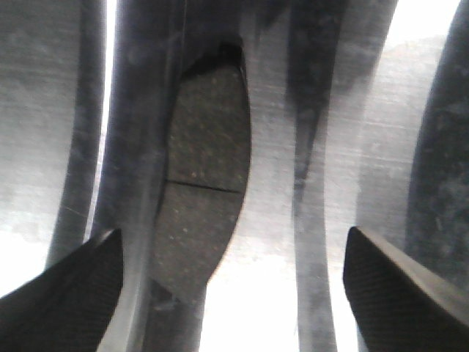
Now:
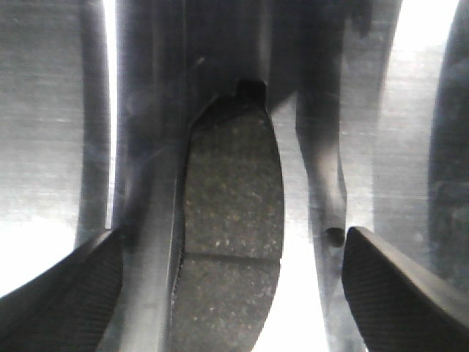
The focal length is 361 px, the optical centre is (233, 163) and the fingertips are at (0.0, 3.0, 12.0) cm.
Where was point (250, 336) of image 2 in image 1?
[216, 256]
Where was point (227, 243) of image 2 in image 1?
[202, 175]
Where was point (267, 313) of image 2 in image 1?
[229, 237]
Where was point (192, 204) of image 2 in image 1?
[175, 139]
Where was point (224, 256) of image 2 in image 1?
[198, 186]
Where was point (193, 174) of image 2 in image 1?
[178, 114]
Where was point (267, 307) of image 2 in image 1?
[230, 232]
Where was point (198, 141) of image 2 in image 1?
[184, 87]
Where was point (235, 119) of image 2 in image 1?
[214, 71]
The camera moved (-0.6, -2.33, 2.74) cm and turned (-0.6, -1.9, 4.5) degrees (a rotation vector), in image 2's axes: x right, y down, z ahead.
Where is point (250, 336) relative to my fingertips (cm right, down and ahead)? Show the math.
In image 1: (216, 256)
Lens distortion: small
With the camera's turn undone = (216, 256) rotated by (0.6, 1.9, -4.5) degrees = (235, 252)
Disparity in y = 252 - 336 = -84 px
Pixels from centre = 252 - 163 = 89 px
Depth = (focal length · move down - pixels from centre · move ahead) / disparity = (361 · (-2.33) - 89 · 2.74) / (-84) = (-841.13 - 243.86) / (-84) = -1084.99 / (-84) = 12.9 cm
Right of the camera = (x - centre x) · depth / focal length = (250 - 233) · 12.9 / 361 = 0.6 cm
Down from the camera = (y - centre y) · depth / focal length = (336 - 163) · 12.9 / 361 = 6.2 cm
From the fingertips = (right, down, depth) - fingertips = (0.6, 6.2, 12.9) - (0.0, 3.0, 12.0) = (0.6, 3.2, 0.9) cm
If I closed now, would that point be between the fingertips? no
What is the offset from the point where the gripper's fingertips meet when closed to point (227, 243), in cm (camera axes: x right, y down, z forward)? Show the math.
In image 1: (202, 175)
Lens distortion: small
With the camera's turn undone = (202, 175) rotated by (0.6, 1.9, -4.5) degrees = (215, 173)
Disparity in y = 173 - 243 = -70 px
Pixels from centre = 173 - 163 = 10 px
Depth = (focal length · move down - pixels from centre · move ahead) / disparity = (361 · (-2.33) - 10 · 2.74) / (-70) = (-841.13 - 27.4) / (-70) = -868.53 / (-70) = 12.4 cm
Right of the camera = (x - centre x) · depth / focal length = (227 - 233) · 12.4 / 361 = -0.2 cm
Down from the camera = (y - centre y) · depth / focal length = (243 - 163) · 12.4 / 361 = 2.7 cm
From the fingertips = (right, down, depth) - fingertips = (-0.2, 2.7, 12.4) - (0.0, 3.0, 12.0) = (-0.2, -0.3, 0.4) cm
If I closed now, would that point be between the fingertips? yes
